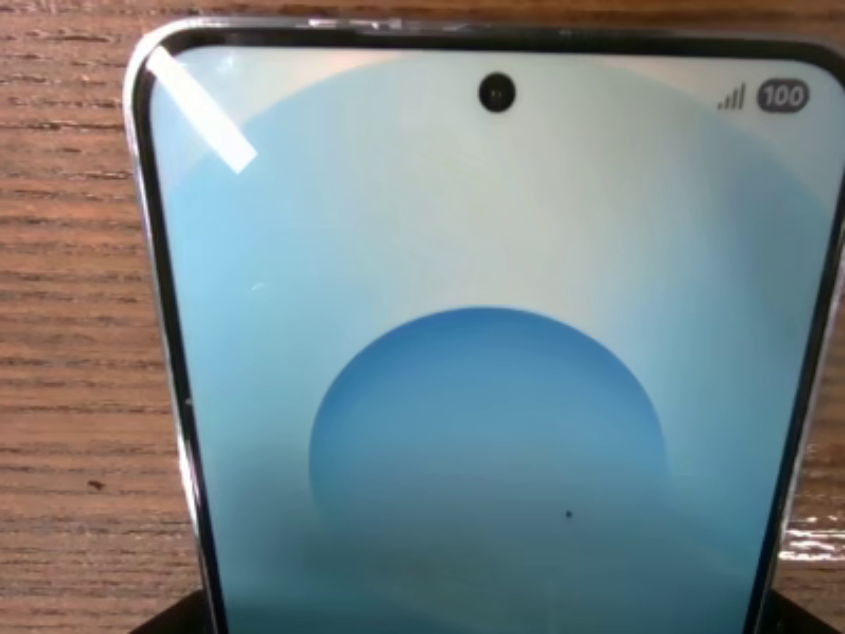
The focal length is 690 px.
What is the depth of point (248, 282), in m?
0.07
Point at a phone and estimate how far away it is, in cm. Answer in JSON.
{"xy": [501, 225], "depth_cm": 6.7}
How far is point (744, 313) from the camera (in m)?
0.07
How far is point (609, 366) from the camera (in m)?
0.07
